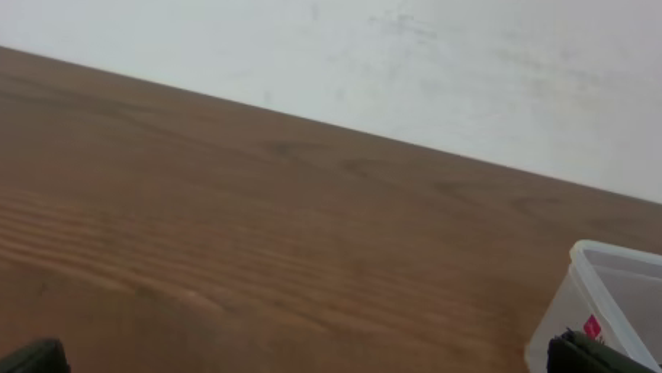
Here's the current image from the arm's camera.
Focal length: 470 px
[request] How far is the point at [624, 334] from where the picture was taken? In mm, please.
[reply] 241 millimetres
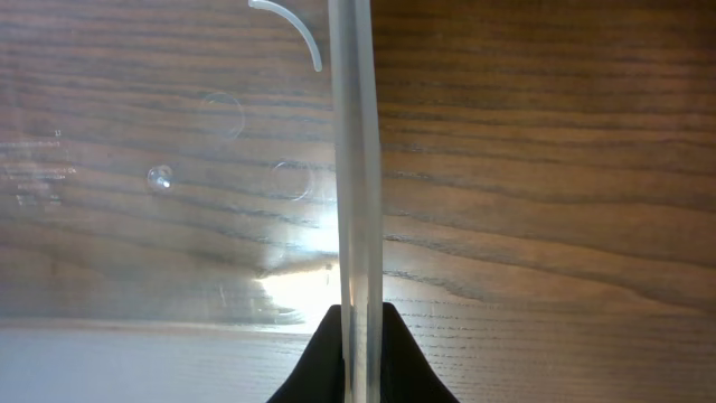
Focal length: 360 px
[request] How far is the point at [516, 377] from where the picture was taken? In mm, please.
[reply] 186 millimetres
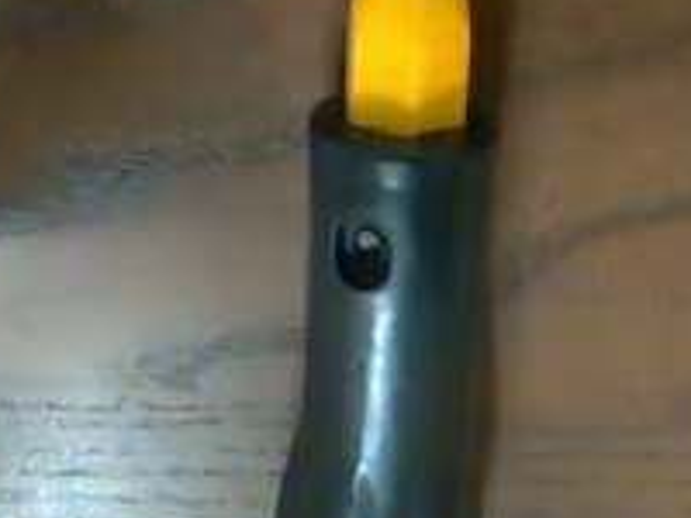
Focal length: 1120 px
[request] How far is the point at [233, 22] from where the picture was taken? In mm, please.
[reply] 111 millimetres
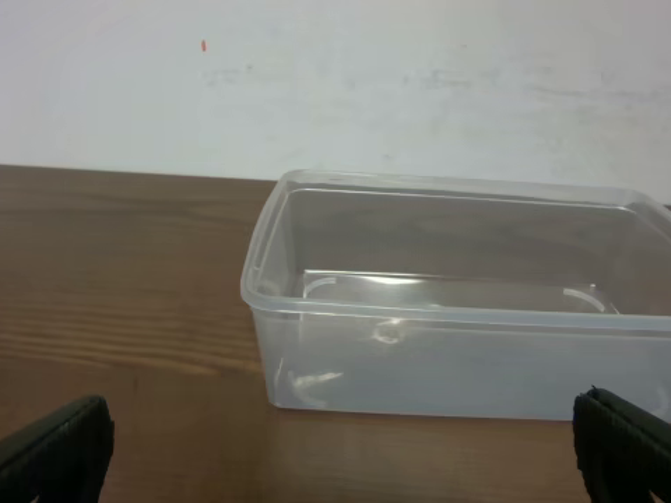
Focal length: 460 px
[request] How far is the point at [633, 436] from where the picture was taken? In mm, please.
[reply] 72 millimetres
